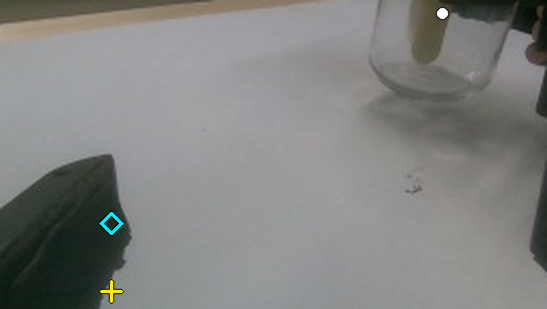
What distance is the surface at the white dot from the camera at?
~268 millimetres.

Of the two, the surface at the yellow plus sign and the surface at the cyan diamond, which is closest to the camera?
The surface at the cyan diamond.

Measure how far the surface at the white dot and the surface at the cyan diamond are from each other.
~243 millimetres.

